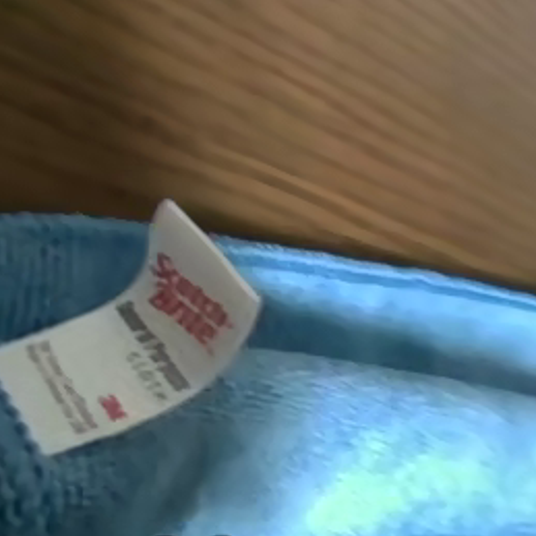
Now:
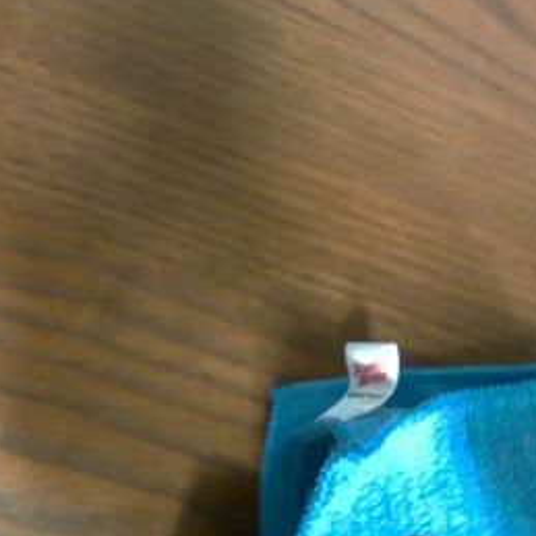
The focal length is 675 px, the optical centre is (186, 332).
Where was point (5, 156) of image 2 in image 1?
out of view
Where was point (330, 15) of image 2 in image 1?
out of view
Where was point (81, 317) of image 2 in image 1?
out of view
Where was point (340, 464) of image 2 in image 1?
moved
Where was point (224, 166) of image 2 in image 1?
out of view
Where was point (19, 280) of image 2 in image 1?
out of view
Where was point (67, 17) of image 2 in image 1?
out of view
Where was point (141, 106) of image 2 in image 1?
out of view
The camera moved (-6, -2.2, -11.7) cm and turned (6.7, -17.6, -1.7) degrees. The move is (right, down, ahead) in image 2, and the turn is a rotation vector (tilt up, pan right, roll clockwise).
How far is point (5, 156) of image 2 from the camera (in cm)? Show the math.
Same point in image 1: out of view, so can't triangulate
Estimated depth ≈ 20.4 cm
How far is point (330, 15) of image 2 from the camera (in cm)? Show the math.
Same point in image 1: out of view, so can't triangulate
Estimated depth ≈ 24.6 cm
